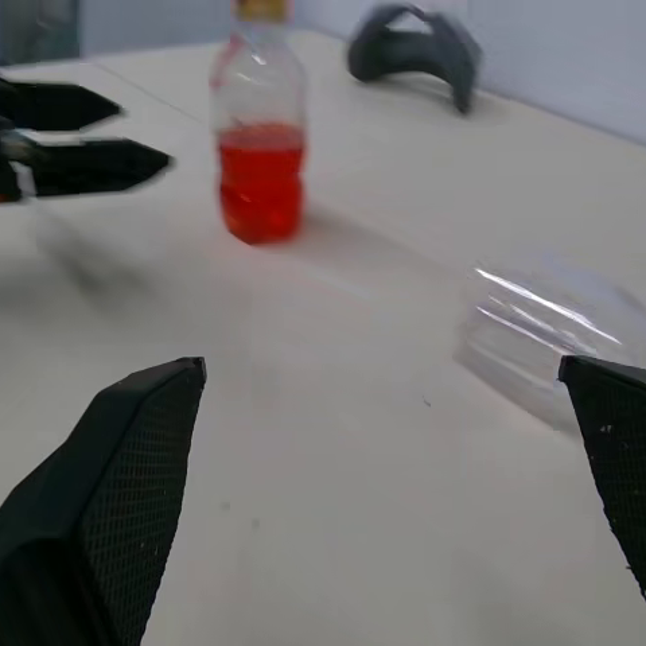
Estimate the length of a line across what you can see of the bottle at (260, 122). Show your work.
Physical span: about 5.8 cm
Opposite edges: (213, 122), (304, 122)
Span in the image = 304 - 213 = 91 px
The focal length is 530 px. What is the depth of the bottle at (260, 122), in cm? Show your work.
Distance from the camera = focal length * physical span / span in the image = 530 * 5.8 / 91 = 33.8 cm
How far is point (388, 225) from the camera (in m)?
0.430
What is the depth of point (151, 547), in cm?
7.3
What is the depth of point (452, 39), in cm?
59.0
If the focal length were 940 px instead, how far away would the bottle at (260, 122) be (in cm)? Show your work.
Distance from the camera = focal length * physical span / span in the image = 940 * 5.8 / 91 = 59.9 cm
